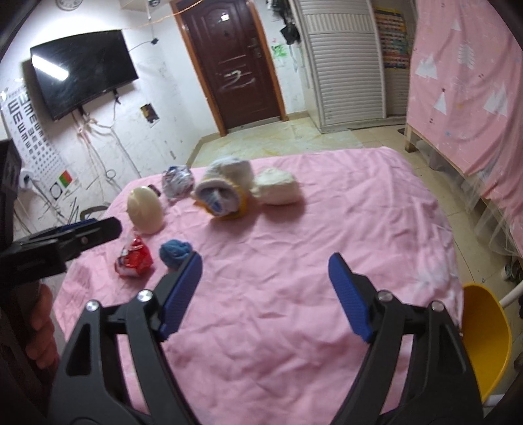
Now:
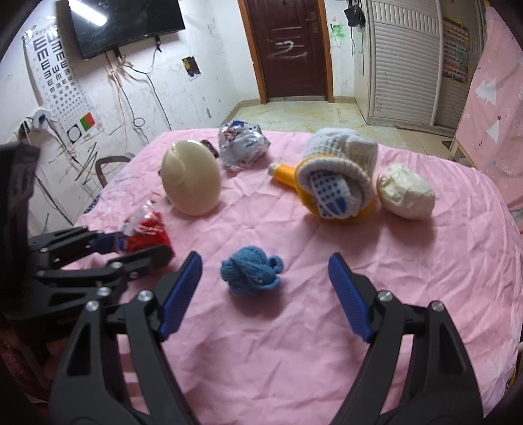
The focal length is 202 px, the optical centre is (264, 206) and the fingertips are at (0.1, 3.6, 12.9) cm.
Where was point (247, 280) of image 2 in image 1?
[169, 255]
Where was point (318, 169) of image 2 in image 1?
[203, 188]
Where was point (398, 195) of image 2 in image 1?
[258, 190]
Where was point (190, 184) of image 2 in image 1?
[144, 214]
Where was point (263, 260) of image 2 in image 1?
[177, 243]
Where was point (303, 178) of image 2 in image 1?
[198, 196]
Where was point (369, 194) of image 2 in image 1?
[237, 194]
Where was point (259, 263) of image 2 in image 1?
[174, 245]
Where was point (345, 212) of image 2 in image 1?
[221, 209]
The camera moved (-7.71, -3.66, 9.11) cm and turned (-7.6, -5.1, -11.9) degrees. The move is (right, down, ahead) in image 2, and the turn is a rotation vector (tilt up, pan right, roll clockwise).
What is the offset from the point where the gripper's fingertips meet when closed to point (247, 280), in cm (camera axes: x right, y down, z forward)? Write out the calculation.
In image 1: (169, 255)
Lens distortion: noticeable, but triangulation still works here
With the camera's turn undone = (169, 255) rotated by (7.6, 5.1, 11.9) degrees = (187, 209)
Shift in y = 209 - 280 = -71 px
Pixels from centre = 209 - 206 = 3 px
Depth = (focal length × move down - pixels from centre × move ahead) / shift = (202 × (-3.66) - 3 × 9.11) / (-71) = (-739.32 - 27.33) / (-71) = -766.65 / (-71) = 10.8 cm
Right of the camera ≈ -0.9 cm
Down from the camera ≈ 4.2 cm
From the fingertips = (right, down, depth) - fingertips = (-0.9, 4.2, 10.8) - (0.1, 3.6, 12.9) = (-1.0, 0.6, -2.1) cm
Is that point where the fingertips would close? yes
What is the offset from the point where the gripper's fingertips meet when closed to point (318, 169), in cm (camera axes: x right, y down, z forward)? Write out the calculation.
In image 1: (203, 188)
Lens distortion: small
With the camera's turn undone = (203, 188) rotated by (7.6, 5.1, 11.9) degrees = (229, 151)
Shift in x = 229 - 318 = -89 px
Pixels from centre = 229 - 264 = -35 px
Depth = (focal length × move right - pixels from centre × move ahead) / shift = (202 × (-7.71) - (-35) × 9.11) / (-89) = (-1557.42 - (-318.85)) / (-89) = -1238.57 / (-89) = 13.9 cm
Right of the camera = (x - centre x) × depth / focal length = (318 - 264) × 13.9 / 202 = 3.7 cm
Down from the camera = (y - centre y) × depth / focal length = (169 - 206) × 13.9 / 202 = -2.5 cm
From the fingertips = (right, down, depth) - fingertips = (3.7, -2.5, 13.9) - (0.1, 3.6, 12.9) = (3.6, -6.1, 1.0) cm
Is that point where the fingertips would close? no
